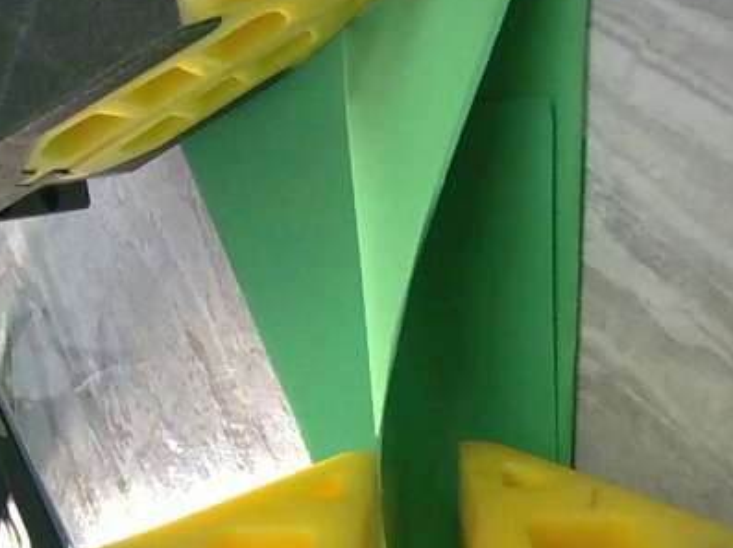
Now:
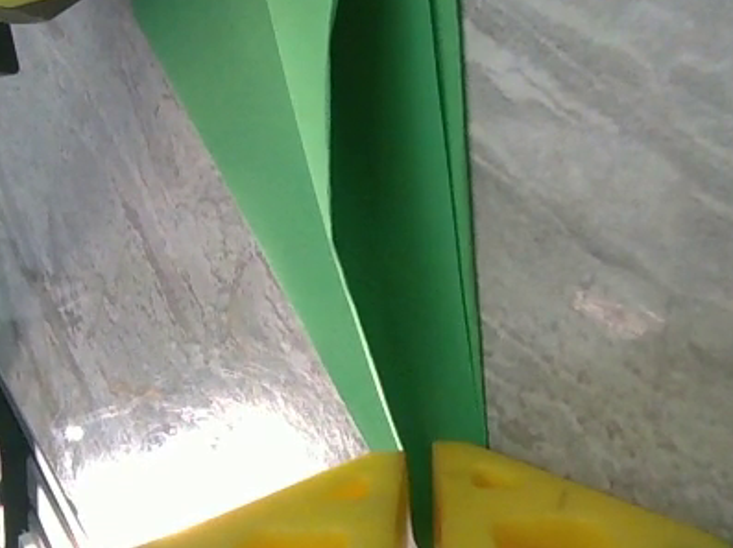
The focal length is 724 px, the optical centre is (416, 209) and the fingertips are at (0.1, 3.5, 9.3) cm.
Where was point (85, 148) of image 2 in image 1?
[145, 266]
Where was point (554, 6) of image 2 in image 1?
out of view
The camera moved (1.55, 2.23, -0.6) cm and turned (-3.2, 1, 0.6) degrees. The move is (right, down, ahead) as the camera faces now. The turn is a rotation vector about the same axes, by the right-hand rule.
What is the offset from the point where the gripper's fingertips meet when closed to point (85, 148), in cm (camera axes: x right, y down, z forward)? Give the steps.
In image 1: (145, 266)
Lens distortion: small
Without the rotation = (145, 266) rotated by (3.2, -1, -0.6) degrees = (132, 229)
Parallax in y = 229 - 148 = 81 px
Pixels from centre = 229 - 209 = 20 px
Depth = (focal length · move down - pixels from centre · move ahead) / parallax = (724 · 2.23 - 20 · (-0.6)) / 81 = (1614.52 - (-12)) / 81 = 1626.52 / 81 = 20.1 cm
Right of the camera = (x - centre x) · depth / focal length = (85 - 416) · 20.1 / 724 = -9.2 cm
Down from the camera = (y - centre y) · depth / focal length = (148 - 209) · 20.1 / 724 = -1.7 cm
Offset = (right, down, depth) - fingertips = (-9.2, -1.7, 20.1) - (0.1, 3.5, 9.3) = (-9.3, -5.2, 10.8) cm
Is that point where the fingertips would close? no
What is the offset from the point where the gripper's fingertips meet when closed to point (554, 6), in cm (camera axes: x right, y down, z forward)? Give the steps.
In image 1: out of view, so can't triangulate
Depth by eye ≈ 7.8 cm
Right of the camera = (x - centre x) · depth / focal length = (554 - 416) · 7.8 / 724 = 1.5 cm
Down from the camera = (y - centre y) · depth / focal length = (6 - 209) · 7.8 / 724 = -2.2 cm
Offset = (right, down, depth) - fingertips = (1.5, -2.2, 7.8) - (0.1, 3.5, 9.3) = (1.4, -5.7, -1.5) cm
Is that point where the fingertips would close? no
